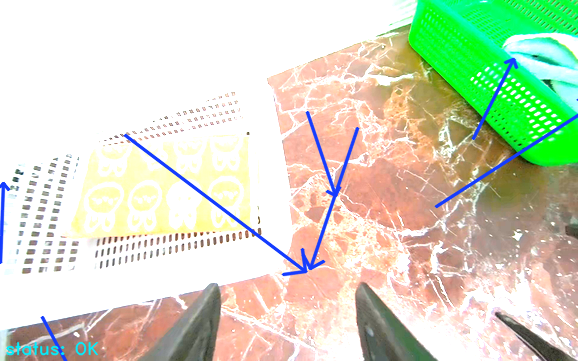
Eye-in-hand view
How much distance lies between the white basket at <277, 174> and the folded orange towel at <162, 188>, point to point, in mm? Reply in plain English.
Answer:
Straight-line distance, the white basket at <277, 174> to the folded orange towel at <162, 188>: 190 millimetres.
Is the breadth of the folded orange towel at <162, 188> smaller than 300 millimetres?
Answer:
Yes.
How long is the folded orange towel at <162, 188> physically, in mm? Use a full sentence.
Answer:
The actual length of the folded orange towel at <162, 188> is close to 260 millimetres.
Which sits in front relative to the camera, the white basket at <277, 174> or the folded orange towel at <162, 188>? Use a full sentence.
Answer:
Weighing the white basket at <277, 174> against the folded orange towel at <162, 188> for camera distance, the nearer is the white basket.
